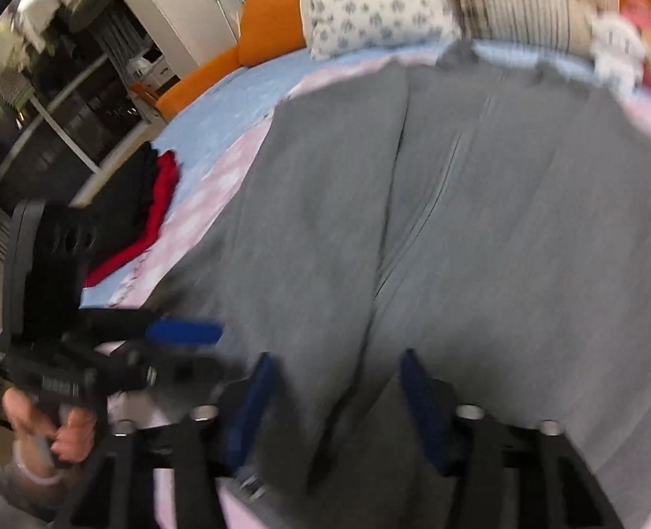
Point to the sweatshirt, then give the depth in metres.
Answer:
(501,196), 0.169 metres

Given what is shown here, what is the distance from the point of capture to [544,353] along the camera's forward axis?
110 mm

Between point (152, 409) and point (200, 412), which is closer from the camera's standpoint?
point (200, 412)

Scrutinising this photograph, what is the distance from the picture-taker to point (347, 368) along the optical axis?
6.08 inches

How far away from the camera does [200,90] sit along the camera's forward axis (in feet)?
3.27

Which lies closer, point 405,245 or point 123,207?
point 405,245

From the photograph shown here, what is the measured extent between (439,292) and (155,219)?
0.48 meters

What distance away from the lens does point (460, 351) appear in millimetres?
134

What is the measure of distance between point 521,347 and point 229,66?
4.635ft

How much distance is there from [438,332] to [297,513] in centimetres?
13.3

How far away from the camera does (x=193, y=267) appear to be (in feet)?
0.91

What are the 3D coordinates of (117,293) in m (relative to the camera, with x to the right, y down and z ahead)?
(-0.367, 0.043, 0.405)

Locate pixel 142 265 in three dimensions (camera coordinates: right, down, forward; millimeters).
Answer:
(-301, -4, 403)

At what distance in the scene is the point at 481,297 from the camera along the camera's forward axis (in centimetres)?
14.5

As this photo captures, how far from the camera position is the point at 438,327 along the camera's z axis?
0.486 feet

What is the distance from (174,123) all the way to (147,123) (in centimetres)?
197.0

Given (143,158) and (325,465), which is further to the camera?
(143,158)

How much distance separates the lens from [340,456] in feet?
0.41
